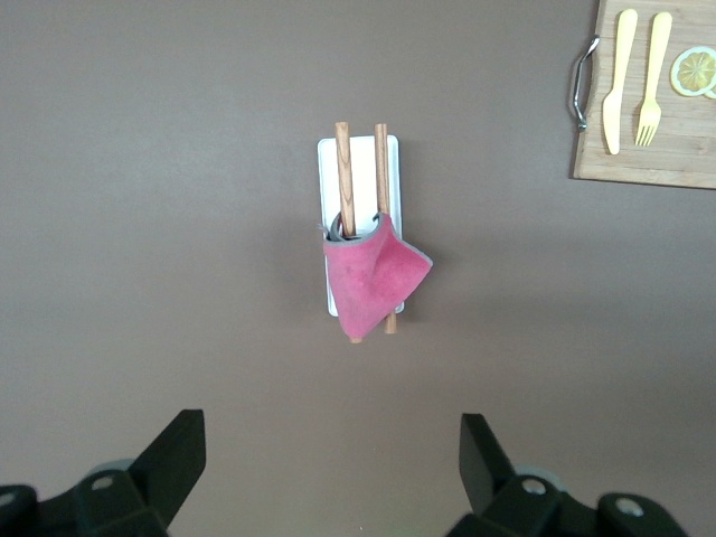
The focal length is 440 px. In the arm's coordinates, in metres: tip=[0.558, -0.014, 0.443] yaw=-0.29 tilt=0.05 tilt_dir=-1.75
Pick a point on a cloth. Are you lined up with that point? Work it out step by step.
Cloth: pixel (376, 269)
Spot straight below the gripper: (350, 293)
Error right in the picture ≈ 0.029 m
Error up in the picture ≈ 0.024 m
Picture right, in the arm's axes = (cos(yaw), sin(yaw)) = (cos(-0.29), sin(-0.29)) = (0.958, -0.286)
Picture up, in the arm's axes = (-sin(yaw), cos(yaw)) = (0.286, 0.958)
Move = error right × picture right + error up × picture up = 0.029 × (0.958, -0.286) + 0.024 × (0.286, 0.958) = (0.035, 0.015) m
New position = tip + move = (0.558, -0.014) + (0.035, 0.015) = (0.593, 0.001) m
Length of the move = √(0.035² + 0.015²) = 0.038 m
Lined up (within 0.02 m)? 0.038 ≥ 0.02, so no
